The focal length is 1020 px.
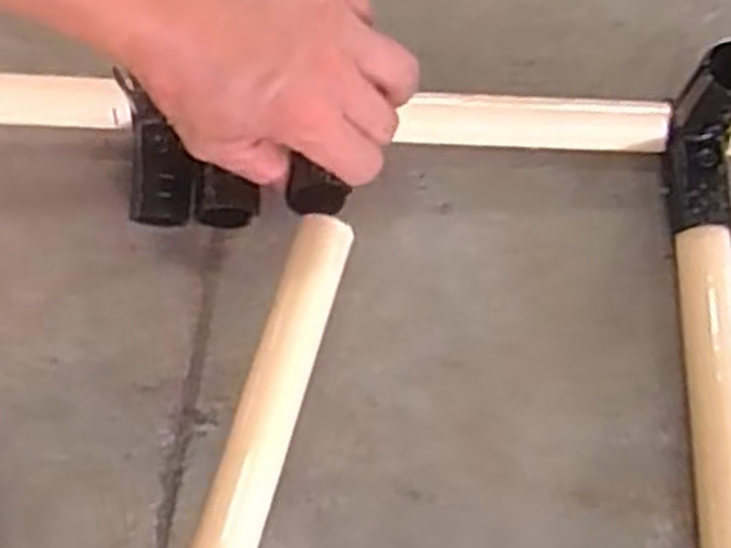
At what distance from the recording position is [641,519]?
0.520 m

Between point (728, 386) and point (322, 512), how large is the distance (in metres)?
0.219

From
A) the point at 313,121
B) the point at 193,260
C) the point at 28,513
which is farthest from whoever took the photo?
the point at 193,260

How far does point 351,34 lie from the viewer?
467mm

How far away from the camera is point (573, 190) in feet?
1.915

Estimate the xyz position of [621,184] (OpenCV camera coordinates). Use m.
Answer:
(0.146, -0.051, 0.585)

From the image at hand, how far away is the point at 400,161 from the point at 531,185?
0.076m

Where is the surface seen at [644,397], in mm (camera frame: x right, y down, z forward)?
(147, 65, 542)

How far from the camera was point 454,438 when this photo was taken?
0.529m

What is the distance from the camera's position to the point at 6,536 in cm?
50.3

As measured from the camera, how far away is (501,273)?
56.5cm

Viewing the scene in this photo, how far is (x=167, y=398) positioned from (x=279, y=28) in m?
0.203

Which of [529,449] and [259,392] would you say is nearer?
[259,392]

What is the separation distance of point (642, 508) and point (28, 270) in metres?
0.349

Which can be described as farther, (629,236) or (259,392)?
(629,236)

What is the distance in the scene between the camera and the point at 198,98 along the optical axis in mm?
447

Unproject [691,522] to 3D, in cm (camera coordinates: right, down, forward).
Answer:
(16.6, 12.7, 52.1)

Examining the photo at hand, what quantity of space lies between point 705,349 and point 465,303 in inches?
5.02

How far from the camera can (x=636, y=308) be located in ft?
1.842

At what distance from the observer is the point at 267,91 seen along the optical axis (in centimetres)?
44.3

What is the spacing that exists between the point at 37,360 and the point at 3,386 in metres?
0.021

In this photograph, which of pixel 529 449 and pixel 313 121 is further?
pixel 529 449

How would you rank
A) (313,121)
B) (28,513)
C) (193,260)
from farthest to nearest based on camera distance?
(193,260) > (28,513) > (313,121)
